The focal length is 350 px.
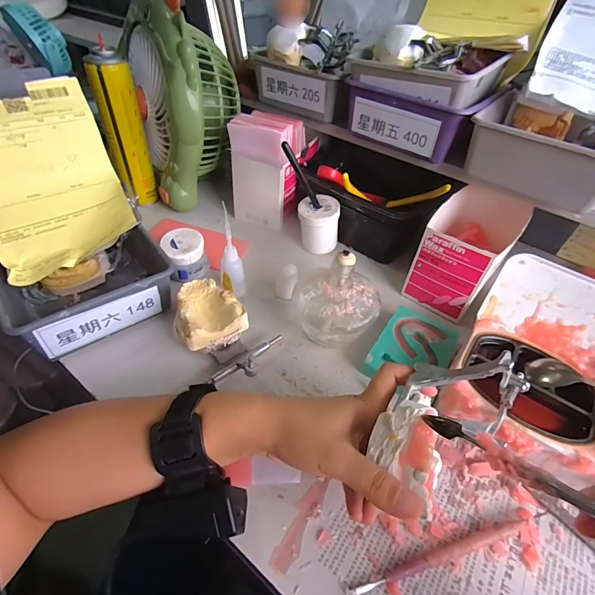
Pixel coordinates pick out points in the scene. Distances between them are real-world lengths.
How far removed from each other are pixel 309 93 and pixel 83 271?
38.6cm

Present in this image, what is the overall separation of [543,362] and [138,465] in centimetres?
37.0

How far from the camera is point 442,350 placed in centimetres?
37.6

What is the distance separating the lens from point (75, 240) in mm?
404

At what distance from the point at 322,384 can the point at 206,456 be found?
5.72 inches

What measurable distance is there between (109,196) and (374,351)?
371 millimetres

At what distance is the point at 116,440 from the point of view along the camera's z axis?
9.85 inches

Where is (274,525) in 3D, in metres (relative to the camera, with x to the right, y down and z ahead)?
(-0.018, 0.175, 0.267)

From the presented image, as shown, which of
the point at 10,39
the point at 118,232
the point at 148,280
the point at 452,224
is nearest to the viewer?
the point at 148,280

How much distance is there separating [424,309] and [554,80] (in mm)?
293

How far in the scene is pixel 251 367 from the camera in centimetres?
33.0

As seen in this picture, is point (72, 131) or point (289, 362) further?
point (72, 131)

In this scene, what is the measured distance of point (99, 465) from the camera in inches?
9.80

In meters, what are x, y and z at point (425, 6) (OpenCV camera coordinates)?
(0.182, -0.414, 0.494)

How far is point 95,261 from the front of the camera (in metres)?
0.419

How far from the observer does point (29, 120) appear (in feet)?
1.285

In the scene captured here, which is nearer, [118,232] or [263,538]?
[263,538]

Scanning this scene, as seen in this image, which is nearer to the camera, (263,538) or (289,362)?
(263,538)

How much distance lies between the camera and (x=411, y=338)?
0.380 meters

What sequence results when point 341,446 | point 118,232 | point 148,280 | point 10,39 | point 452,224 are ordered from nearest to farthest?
point 341,446 < point 148,280 < point 118,232 < point 452,224 < point 10,39

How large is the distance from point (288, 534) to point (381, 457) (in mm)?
110

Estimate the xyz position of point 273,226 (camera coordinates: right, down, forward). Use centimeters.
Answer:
(-3.7, -11.1, 54.6)

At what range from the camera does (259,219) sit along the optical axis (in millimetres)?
553
